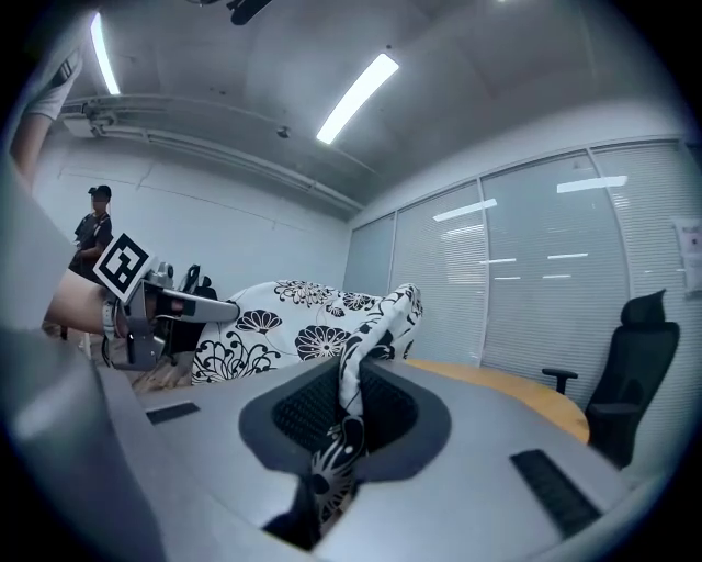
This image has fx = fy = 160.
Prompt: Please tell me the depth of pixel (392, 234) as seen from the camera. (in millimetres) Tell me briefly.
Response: The depth of pixel (392, 234) is 2128 mm.

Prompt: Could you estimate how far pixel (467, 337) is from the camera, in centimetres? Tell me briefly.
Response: Pixel (467, 337) lies at roughly 110.9 cm from the camera.

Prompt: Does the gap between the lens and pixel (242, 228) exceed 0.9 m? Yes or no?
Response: Yes.

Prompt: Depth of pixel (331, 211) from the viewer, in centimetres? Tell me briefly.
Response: Relative to the camera, pixel (331, 211) sits at a depth of 310.0 cm.

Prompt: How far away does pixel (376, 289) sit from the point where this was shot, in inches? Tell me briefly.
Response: Seen from the camera, pixel (376, 289) lies at a depth of 85.3 in.

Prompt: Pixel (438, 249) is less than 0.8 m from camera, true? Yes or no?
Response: No.

